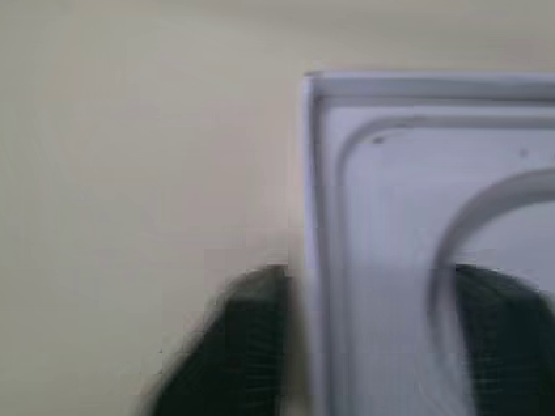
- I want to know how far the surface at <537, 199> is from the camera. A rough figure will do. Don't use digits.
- eleven centimetres
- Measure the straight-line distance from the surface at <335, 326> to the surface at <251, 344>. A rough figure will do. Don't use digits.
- three centimetres
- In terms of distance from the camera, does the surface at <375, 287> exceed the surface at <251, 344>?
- yes
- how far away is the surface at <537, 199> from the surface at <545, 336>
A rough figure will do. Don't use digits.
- five centimetres
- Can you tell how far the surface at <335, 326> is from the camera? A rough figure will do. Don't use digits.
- ten centimetres
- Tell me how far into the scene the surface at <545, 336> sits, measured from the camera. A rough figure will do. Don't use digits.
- seven centimetres
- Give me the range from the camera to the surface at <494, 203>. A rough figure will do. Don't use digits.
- eleven centimetres
